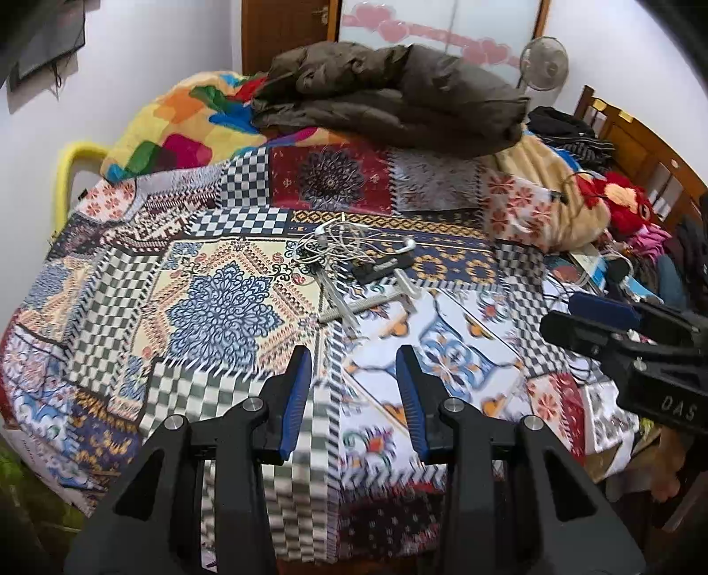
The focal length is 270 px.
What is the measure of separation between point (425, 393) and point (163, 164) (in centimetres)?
63.8

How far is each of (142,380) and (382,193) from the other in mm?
424

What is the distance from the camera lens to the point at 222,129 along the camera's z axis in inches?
18.76

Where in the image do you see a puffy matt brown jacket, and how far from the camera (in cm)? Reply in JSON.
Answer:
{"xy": [390, 106], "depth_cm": 35.5}

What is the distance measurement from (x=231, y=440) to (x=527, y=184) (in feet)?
1.66

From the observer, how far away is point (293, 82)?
1.491 ft

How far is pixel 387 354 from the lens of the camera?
0.25 meters

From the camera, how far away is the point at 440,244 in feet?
1.13

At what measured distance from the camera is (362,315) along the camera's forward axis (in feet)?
0.90

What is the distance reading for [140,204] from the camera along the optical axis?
1.433 feet

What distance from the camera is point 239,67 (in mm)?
1813

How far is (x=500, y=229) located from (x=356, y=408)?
0.35 meters

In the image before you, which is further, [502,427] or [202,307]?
[202,307]

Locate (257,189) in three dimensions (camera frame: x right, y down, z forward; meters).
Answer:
(-0.165, -0.163, 0.426)

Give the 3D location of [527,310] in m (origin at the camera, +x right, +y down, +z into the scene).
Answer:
(0.286, 0.041, 0.384)

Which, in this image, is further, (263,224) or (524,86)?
(524,86)

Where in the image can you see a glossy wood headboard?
(642, 146)

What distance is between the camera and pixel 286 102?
0.49 metres

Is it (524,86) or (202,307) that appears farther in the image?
(524,86)

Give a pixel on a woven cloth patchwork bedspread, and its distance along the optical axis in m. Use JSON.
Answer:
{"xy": [221, 310], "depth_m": 0.264}
